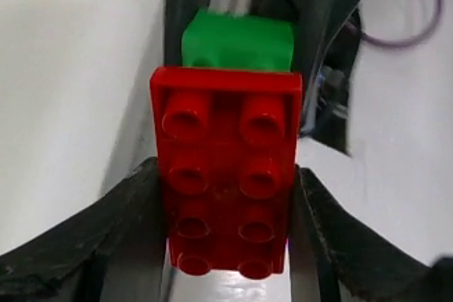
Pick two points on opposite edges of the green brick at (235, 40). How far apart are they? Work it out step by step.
Physical size ≈ 3.1 cm
Endpoints: (183, 37), (292, 45)
Apparent size = sqrt((292 - 183)^2 + (45 - 37)^2) = 109 px
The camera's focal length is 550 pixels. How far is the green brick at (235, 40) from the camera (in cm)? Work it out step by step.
Depth = focal length * physical size / apparent size = 550 * 3.1 / 109 = 15.6 cm
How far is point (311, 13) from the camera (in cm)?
15.2
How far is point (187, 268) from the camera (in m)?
0.146
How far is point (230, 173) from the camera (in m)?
0.131
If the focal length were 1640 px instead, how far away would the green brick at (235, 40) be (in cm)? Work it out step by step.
Depth = focal length * physical size / apparent size = 1640 * 3.1 / 109 = 46.6 cm
